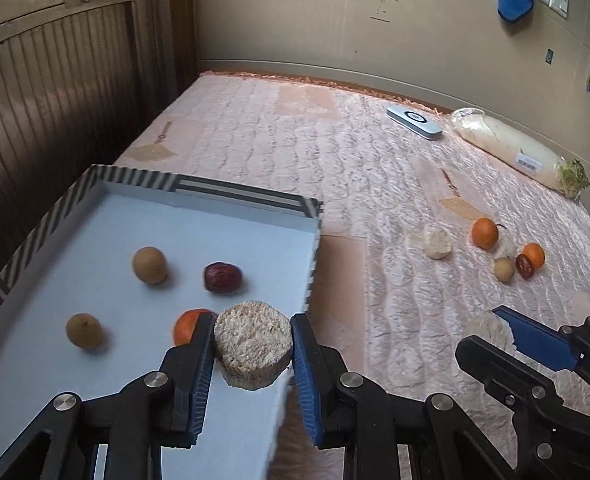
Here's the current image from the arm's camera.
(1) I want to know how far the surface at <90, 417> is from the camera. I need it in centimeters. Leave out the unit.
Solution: 5.7
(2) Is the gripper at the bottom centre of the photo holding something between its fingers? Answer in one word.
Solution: Yes
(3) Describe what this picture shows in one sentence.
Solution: A black gripper holds a rough beige round chunk over a pale tray with a striped rim, which sits on a textured whitish surface with small round orange, brown and dark red items scattered around.
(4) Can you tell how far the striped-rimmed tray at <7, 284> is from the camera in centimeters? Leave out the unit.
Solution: 15.5
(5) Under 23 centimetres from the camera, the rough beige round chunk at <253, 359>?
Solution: yes
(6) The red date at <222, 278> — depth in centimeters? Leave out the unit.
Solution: 20.3
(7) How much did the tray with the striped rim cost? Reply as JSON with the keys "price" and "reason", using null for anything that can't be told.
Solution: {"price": null, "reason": "The photo does not show what the tray cost."}
